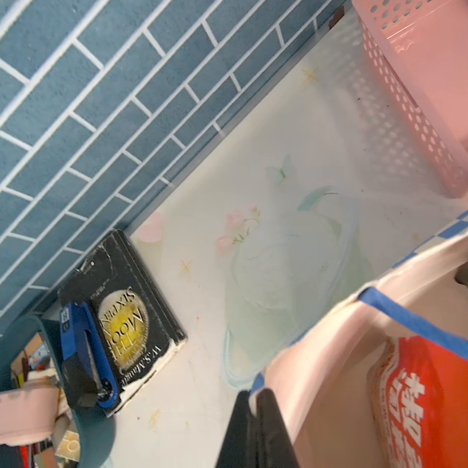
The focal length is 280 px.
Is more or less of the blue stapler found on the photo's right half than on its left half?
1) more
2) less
2
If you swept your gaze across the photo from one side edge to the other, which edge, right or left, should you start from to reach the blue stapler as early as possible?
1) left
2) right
1
